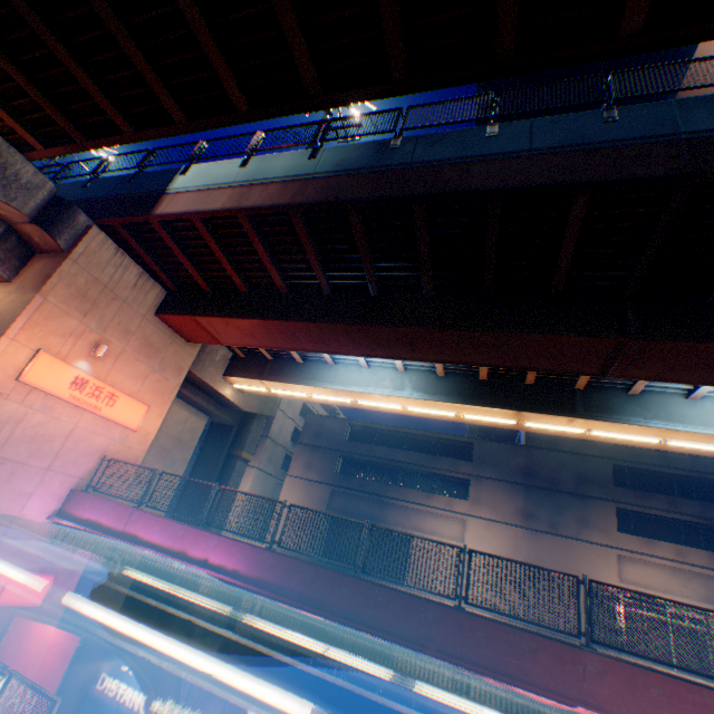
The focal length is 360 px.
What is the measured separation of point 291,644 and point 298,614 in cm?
37

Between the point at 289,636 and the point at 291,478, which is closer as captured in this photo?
the point at 289,636

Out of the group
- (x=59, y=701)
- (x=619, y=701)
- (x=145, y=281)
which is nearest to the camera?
(x=59, y=701)

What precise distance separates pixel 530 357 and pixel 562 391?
463 centimetres

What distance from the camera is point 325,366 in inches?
695

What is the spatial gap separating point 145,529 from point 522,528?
24.6 metres

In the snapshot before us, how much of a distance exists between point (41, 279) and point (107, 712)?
1182 cm

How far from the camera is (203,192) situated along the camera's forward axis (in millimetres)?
11453

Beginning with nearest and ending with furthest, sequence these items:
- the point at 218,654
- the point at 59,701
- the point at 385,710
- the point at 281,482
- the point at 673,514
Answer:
the point at 385,710 < the point at 218,654 < the point at 59,701 < the point at 673,514 < the point at 281,482

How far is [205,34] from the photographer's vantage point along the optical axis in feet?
21.7

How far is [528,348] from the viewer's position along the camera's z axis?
33.9 ft

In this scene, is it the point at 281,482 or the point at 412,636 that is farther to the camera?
the point at 281,482

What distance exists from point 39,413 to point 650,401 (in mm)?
20643

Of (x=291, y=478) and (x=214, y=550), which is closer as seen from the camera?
(x=214, y=550)

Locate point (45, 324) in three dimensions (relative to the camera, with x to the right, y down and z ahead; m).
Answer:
(-9.59, -1.01, 10.98)

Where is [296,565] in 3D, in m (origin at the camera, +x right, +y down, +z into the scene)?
(-1.54, 5.26, 9.02)

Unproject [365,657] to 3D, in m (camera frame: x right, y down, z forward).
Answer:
(0.11, 3.81, 4.52)

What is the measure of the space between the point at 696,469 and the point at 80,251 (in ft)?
121

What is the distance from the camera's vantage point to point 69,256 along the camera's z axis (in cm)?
1149

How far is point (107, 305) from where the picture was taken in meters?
12.7

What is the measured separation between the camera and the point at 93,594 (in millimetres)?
2916

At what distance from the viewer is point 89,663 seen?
359 inches

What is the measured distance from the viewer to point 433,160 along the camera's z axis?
9.05 metres
